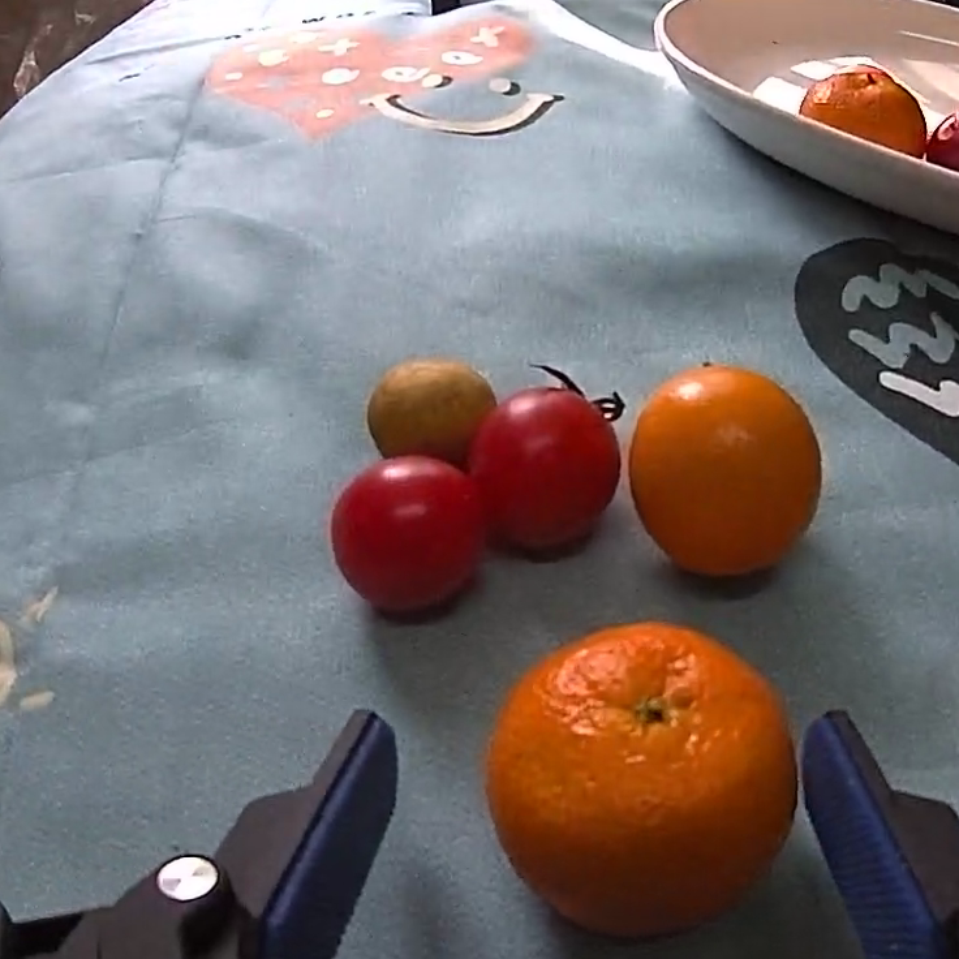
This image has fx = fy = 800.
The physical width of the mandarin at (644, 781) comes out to 4.2 cm.
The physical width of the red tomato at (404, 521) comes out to 2.9 cm.
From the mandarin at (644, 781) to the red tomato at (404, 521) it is 6.6 cm.
